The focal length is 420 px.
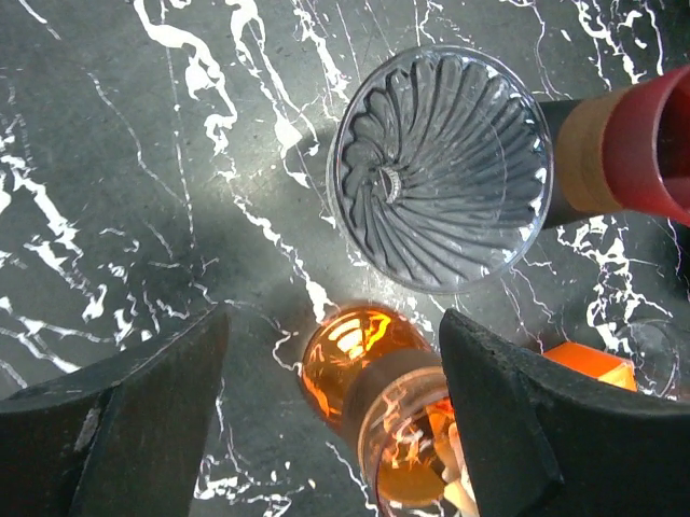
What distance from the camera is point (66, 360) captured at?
0.25 meters

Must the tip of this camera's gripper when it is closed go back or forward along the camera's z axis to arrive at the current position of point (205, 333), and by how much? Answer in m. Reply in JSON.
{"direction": "back", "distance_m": 0.027}

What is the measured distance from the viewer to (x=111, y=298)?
25.5 cm

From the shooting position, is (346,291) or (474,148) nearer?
(474,148)

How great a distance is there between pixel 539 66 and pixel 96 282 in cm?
33.7

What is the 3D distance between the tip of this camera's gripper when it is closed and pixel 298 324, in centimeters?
14.0

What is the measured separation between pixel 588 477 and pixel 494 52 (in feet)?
1.01

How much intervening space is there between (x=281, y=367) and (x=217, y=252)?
0.290 ft

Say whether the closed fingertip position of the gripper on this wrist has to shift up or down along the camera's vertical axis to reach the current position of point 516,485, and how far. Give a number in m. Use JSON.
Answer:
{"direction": "down", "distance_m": 0.025}

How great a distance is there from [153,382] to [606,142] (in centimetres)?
21.9

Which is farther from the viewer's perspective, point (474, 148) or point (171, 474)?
point (474, 148)

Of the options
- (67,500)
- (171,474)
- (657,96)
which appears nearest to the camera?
(67,500)

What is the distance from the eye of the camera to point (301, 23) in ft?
0.87

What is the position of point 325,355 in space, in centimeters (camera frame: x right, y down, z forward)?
(-0.7, 5.5, 24.6)

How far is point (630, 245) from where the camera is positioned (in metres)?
0.34

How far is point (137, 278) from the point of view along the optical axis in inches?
10.14

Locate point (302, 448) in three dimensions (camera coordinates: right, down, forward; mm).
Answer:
(-24, 132, 296)

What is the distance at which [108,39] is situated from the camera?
240 mm

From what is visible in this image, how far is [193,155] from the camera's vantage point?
0.26 m

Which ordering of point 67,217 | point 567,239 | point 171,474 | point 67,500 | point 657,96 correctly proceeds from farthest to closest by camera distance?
point 567,239, point 67,217, point 657,96, point 171,474, point 67,500

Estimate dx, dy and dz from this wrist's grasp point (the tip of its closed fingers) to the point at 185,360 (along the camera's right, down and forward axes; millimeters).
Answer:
(-37, 6, -42)

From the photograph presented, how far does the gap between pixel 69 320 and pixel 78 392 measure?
0.21m

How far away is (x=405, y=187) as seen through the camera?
0.872ft

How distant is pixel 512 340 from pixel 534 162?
17.0 cm

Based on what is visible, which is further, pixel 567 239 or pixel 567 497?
pixel 567 239

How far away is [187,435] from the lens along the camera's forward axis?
0.11 m

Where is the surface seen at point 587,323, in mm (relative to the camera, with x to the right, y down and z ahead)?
(205, 51, 343)
